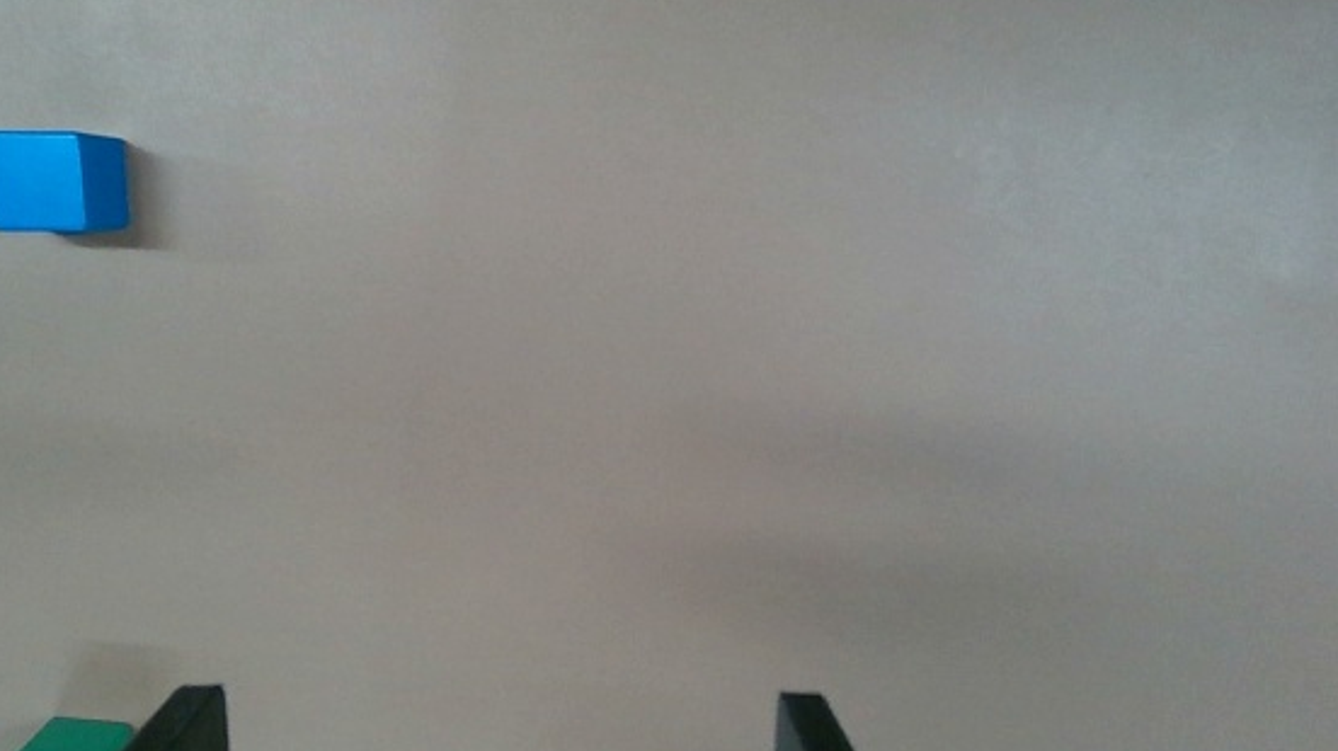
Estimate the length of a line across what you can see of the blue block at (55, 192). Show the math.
Actual span ≈ 5.0 cm
Opposite edges: (55, 132), (55, 233)
Apparent span = 233 - 132 = 101 px
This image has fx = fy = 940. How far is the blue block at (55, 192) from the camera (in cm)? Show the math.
Distance from the camera = focal length × actual span / apparent span = 940 × 5.0 / 101 = 46.5 cm
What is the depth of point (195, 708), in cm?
14.0
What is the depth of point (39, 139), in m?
0.456
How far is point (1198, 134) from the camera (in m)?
0.511
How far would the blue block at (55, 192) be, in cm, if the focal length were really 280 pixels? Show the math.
Distance from the camera = focal length × actual span / apparent span = 280 × 5.0 / 101 = 13.9 cm
